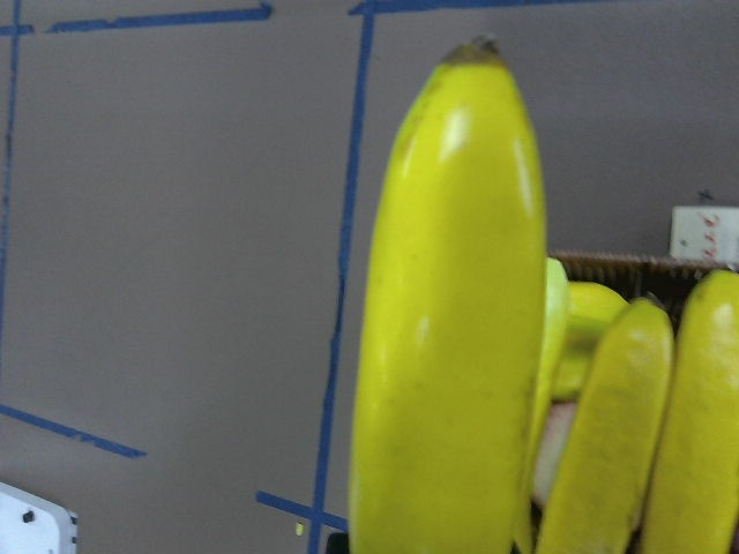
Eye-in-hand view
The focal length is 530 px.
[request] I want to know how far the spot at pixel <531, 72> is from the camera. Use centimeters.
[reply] The camera is 36.1 cm from the spot at pixel <531, 72>.
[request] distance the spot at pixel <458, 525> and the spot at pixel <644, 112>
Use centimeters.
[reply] About 31.5 cm, straight-line.
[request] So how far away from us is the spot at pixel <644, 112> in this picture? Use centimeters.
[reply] I'd estimate 33.6 cm.
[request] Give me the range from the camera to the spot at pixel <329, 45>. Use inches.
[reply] Its depth is about 16.4 in.
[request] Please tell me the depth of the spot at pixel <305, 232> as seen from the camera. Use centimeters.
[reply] Roughly 42.8 cm from the viewpoint.
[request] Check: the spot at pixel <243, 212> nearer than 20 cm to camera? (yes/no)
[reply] no
